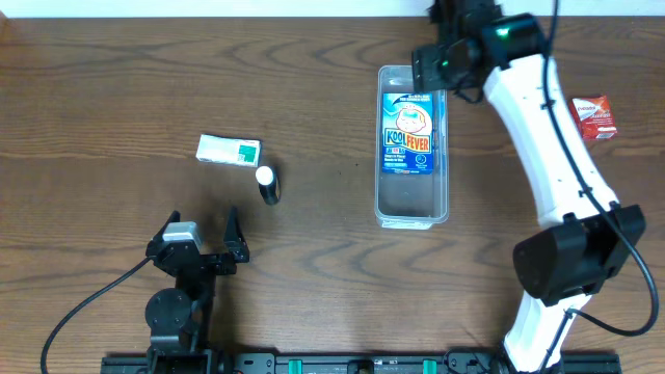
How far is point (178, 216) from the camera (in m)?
0.764
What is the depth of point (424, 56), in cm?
69.3
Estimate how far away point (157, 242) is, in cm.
70.4
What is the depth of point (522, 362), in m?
0.655
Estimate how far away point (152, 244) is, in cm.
70.3
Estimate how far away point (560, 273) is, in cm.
47.8
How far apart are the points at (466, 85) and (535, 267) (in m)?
0.309
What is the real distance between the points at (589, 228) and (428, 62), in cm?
31.7
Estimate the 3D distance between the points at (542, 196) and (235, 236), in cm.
42.2
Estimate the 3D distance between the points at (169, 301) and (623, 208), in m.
0.518
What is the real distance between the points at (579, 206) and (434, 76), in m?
0.312
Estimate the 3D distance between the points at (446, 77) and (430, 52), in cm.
4.8
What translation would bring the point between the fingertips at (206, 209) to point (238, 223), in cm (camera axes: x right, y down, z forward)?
5.4, 2.2, -1.0
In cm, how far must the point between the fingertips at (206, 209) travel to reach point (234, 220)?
6.4
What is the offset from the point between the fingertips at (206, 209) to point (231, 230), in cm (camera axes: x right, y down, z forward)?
5.0, 2.9, -4.9
